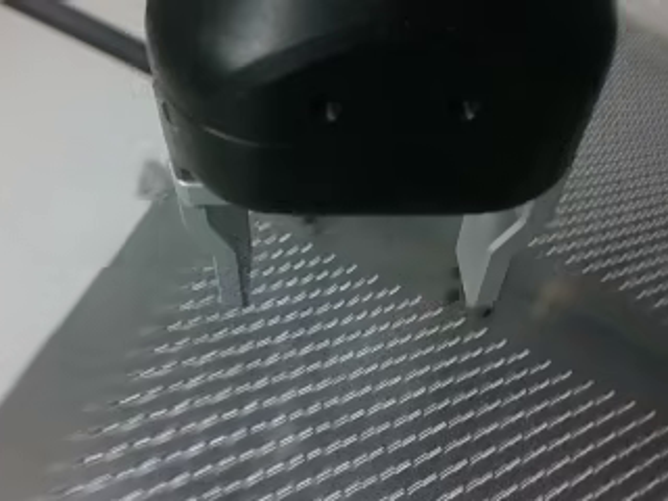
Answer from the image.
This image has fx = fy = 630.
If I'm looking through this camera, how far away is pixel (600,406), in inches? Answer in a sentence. In camera coordinates, pixel (600,406) has a depth of 20.6 inches.
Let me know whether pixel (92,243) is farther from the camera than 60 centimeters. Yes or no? no
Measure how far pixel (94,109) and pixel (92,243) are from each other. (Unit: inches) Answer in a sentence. The vector from pixel (94,109) to pixel (92,243) has a length of 6.2 inches.
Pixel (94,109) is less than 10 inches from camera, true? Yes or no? no
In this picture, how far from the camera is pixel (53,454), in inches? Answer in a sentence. The range from the camera to pixel (53,454) is 13.6 inches.
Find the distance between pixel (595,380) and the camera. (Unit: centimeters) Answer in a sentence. The distance between the lens and pixel (595,380) is 54.2 centimeters.
